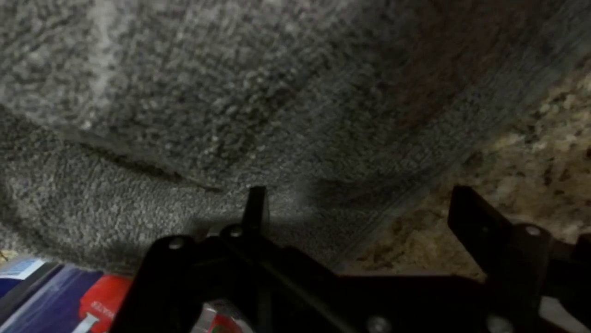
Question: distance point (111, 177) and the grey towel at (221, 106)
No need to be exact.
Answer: 8 cm

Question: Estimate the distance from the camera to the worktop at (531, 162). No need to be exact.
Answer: 16 cm

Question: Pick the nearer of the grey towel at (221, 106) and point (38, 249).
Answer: The grey towel at (221, 106)

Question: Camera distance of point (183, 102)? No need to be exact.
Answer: 9 cm

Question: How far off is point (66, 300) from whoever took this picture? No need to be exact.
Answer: 13 cm

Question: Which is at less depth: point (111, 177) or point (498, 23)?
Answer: Point (498, 23)

